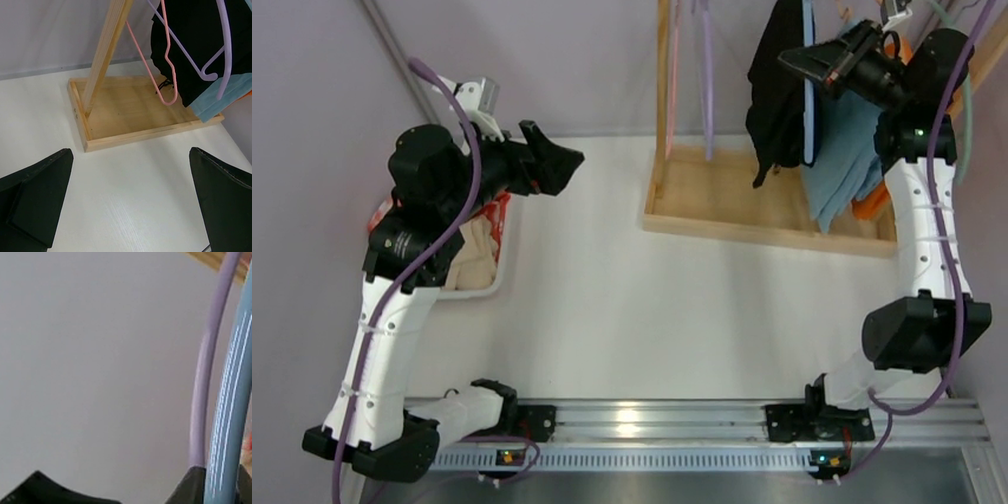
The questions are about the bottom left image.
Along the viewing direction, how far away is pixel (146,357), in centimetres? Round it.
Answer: 94 cm
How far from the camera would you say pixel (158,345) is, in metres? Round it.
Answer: 0.94 m
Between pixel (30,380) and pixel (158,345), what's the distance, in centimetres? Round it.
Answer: 24 cm
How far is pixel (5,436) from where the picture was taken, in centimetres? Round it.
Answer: 93 cm
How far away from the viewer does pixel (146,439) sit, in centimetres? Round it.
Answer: 96 cm
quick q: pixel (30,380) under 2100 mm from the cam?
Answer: yes
